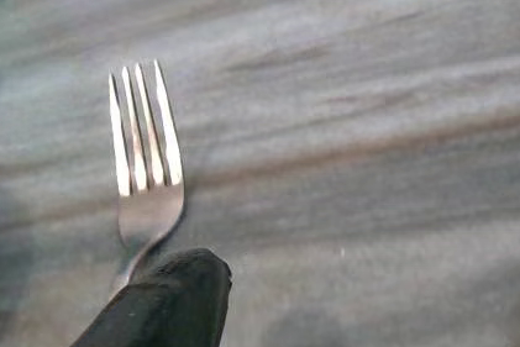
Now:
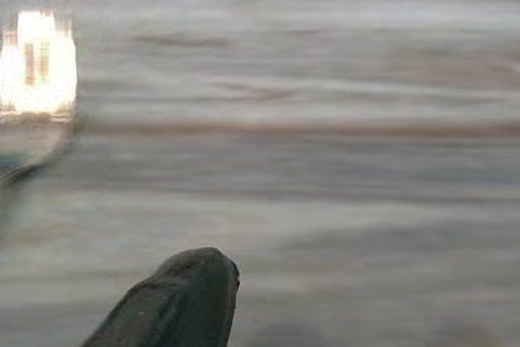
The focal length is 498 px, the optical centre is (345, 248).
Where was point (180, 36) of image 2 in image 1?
[273, 55]
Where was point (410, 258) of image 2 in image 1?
out of view
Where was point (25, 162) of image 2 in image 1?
[155, 234]
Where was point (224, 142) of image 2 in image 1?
[353, 169]
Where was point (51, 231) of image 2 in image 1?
hidden
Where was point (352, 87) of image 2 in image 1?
[482, 68]
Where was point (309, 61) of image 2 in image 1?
[421, 49]
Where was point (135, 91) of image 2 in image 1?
[242, 130]
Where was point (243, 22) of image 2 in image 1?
[335, 23]
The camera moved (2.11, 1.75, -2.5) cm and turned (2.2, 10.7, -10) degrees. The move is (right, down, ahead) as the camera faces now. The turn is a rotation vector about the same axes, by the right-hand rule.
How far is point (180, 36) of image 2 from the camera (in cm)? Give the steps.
In image 1: (273, 55)
Lens distortion: small
With the camera's turn undone = (273, 55) rotated by (-2.2, -10.7, 10) degrees = (211, 52)
Parallax in x = 211 - 180 = 31 px
Pixels from centre = 211 - 345 = -134 px
Depth = (focal length * move right - pixels from centre * move ahead) / parallax = (498 * 2.11 - (-134) * (-2.5)) / 31 = (1050.78 - 335) / 31 = 715.78 / 31 = 23.1 cm
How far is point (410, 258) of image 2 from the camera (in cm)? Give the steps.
In image 1: out of view, so can't triangulate
Depth ~ 14.4 cm
